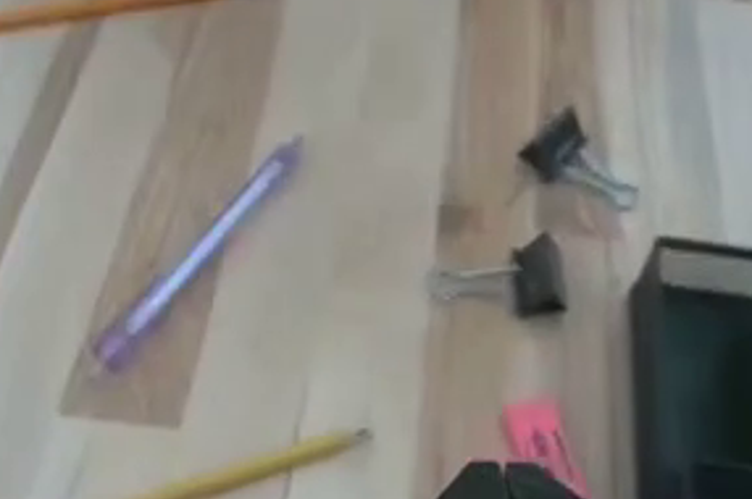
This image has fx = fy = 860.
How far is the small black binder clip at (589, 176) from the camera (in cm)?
39.9
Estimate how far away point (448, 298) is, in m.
0.360
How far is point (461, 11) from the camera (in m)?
0.458
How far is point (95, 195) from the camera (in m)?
0.373
